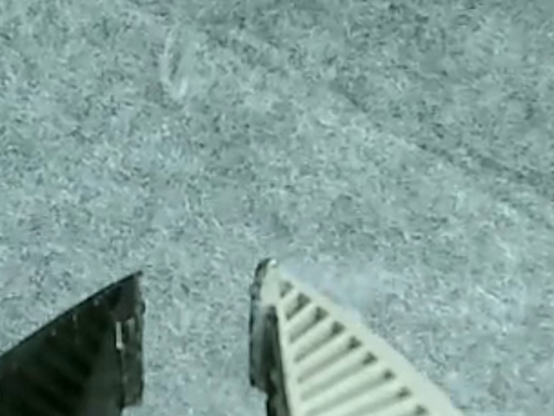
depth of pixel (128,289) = 0.13 m
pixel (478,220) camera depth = 0.21 m
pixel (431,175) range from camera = 0.21 m
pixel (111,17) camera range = 0.20 m
